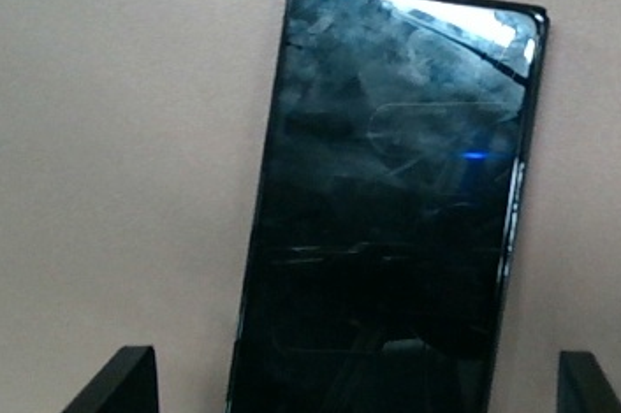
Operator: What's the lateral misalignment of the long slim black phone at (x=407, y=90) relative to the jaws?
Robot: right: 1.1 centimetres
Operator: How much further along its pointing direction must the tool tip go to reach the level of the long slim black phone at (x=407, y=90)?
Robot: 2.8 centimetres
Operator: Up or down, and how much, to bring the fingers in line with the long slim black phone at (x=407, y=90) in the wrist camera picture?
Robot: up: 6.5 centimetres
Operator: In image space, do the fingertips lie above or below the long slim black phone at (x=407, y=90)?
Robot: below
